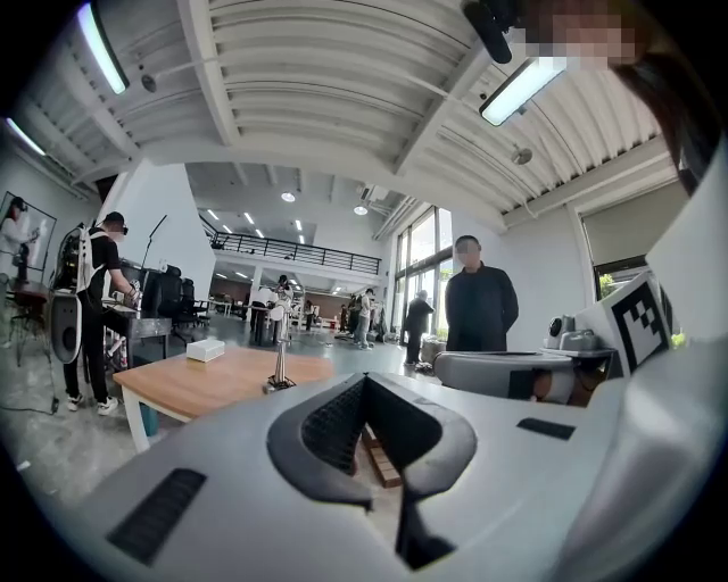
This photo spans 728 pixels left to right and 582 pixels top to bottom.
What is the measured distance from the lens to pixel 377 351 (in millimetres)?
4321

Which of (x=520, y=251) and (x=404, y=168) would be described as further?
(x=520, y=251)

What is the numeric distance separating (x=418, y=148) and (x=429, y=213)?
432.7 centimetres

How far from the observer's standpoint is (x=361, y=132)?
4.520 ft

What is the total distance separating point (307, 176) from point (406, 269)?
207.62 inches

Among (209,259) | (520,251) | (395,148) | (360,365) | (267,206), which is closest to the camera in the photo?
(395,148)

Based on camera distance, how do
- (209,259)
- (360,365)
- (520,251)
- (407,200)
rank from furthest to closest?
(407,200) > (209,259) > (360,365) > (520,251)

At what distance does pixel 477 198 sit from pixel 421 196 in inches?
37.14

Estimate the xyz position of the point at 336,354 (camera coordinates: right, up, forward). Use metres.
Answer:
(-0.628, -1.389, 3.568)

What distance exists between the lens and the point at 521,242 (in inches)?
78.86

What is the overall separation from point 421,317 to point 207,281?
587.2cm

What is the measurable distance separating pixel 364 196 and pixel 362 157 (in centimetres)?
403.6

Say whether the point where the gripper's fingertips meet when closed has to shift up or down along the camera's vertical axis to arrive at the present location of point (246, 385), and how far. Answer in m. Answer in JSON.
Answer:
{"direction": "down", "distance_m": 0.400}

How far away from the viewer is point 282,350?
730 mm

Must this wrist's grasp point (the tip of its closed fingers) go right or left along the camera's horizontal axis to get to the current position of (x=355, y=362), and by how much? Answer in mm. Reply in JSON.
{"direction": "left", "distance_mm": 195}

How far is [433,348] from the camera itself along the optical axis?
3.402 m

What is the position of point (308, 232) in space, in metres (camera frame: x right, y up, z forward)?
(-2.559, 2.627, 7.400)

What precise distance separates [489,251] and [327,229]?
6.311 metres

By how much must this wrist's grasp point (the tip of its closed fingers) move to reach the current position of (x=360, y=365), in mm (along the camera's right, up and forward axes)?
(-102, -1327, 2882)

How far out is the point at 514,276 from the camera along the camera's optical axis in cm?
209.2

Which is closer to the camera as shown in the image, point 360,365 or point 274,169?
point 360,365

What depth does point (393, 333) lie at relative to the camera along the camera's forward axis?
6.110 metres

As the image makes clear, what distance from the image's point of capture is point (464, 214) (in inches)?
83.39

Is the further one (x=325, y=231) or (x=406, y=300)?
(x=325, y=231)

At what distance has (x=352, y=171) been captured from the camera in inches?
64.95

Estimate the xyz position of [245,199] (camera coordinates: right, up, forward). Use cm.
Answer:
(-514.3, 389.6, 600.6)

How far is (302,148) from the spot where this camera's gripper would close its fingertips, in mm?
2152
